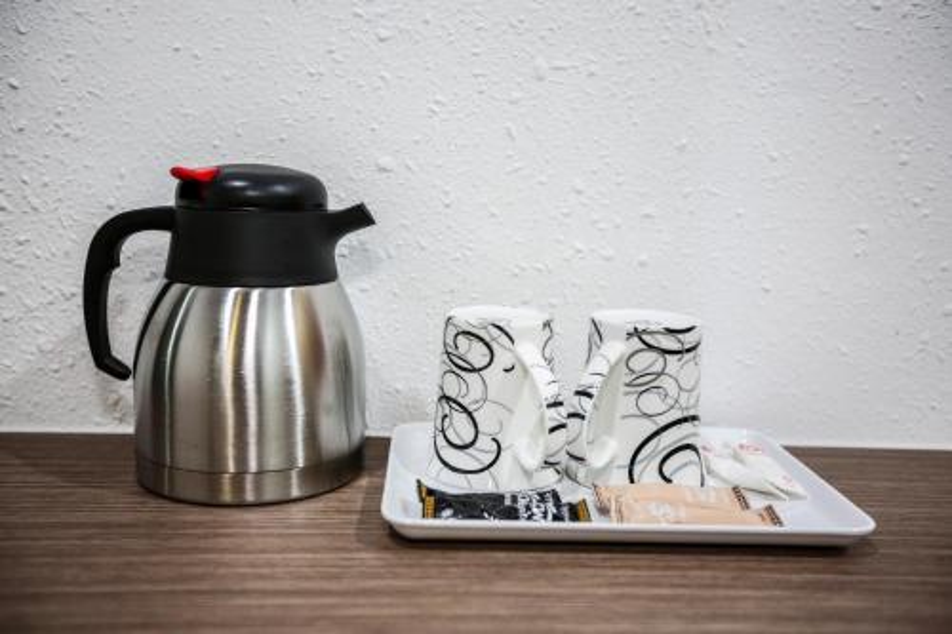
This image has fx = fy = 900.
(1) How far off is the white ceramic mug at column 497, row 402 from whoever took this picture?
Solution: 21.6 inches.
(2) Estimate the real-world distance between the white ceramic mug at column 497, row 402 and the point at column 897, row 328.
Solution: 13.3 inches.
(3) From the camera, how far is the black plastic lid at column 256, row 227?
Solution: 20.5 inches.
